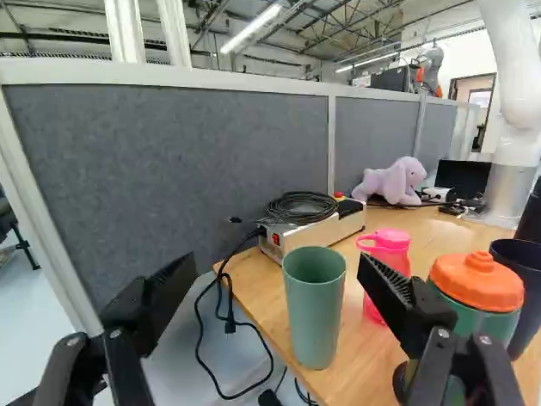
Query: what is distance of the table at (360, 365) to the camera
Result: 29 centimetres.
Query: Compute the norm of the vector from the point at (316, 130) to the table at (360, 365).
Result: 68 centimetres or so.
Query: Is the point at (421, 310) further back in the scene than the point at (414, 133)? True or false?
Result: false
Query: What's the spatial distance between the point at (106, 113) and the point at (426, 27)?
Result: It comes to 680 centimetres.
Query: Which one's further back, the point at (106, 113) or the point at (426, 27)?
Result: It would be the point at (426, 27).
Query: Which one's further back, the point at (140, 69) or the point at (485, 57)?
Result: The point at (485, 57) is further away.
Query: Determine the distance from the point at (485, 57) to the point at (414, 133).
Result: They're about 536 centimetres apart.
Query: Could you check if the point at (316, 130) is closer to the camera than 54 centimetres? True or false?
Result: false
